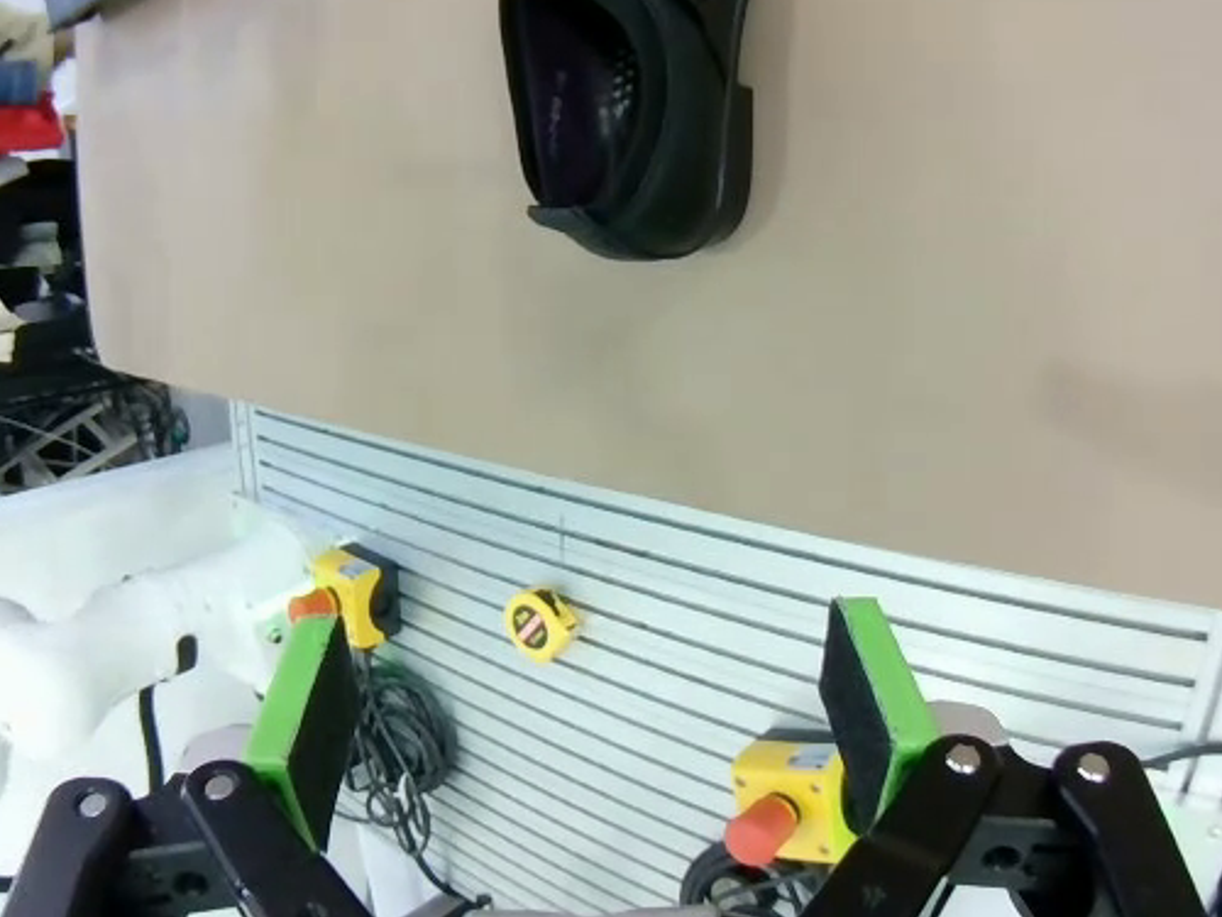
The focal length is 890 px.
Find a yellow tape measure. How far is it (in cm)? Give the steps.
Location: (538, 622)
Edge pixels: (514, 597), (562, 646)
Span in the image = sqrt((562 - 514)^2 + (646 - 597)^2) = 69 px
Physical span: about 5.7 cm
Depth = focal length * physical span / span in the image = 890 * 5.7 / 69 = 73.5 cm
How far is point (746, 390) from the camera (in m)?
0.410
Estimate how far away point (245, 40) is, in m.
0.628
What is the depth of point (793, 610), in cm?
57.0
